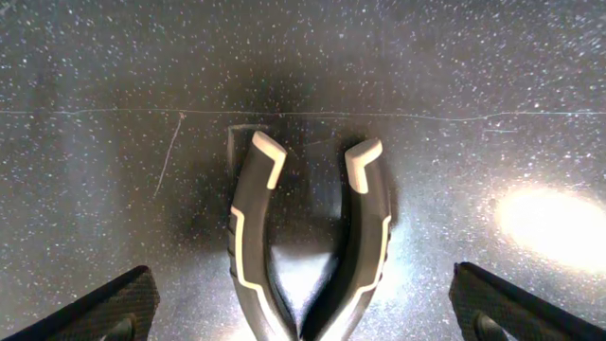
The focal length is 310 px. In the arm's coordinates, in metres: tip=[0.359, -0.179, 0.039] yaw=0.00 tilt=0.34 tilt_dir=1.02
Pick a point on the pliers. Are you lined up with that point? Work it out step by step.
Pliers: at (335, 313)
Spot straight below the gripper: (289, 250)
Offset right in the image ≈ 0.016 m
Offset up in the image ≈ -0.019 m
Image right, in the arm's axes = (cos(yaw), sin(yaw)) = (cos(0.00), sin(0.00)) = (1.000, 0.000)
Image up, in the arm's axes = (-sin(yaw), cos(yaw)) = (0.000, 1.000)
Move = offset right * image right + offset up * image up = 0.016 * (1.000, 0.000) + (-0.019) * (0.000, 1.000) = (0.016, -0.019) m
Goal = tip + move = (0.359, -0.179) + (0.016, -0.019) = (0.375, -0.198) m
Distance to move = sqrt(0.016^2 + (-0.019)^2) = 0.025 m
Lined up (within 0.02 m)? 0.025 >= 0.02, so no
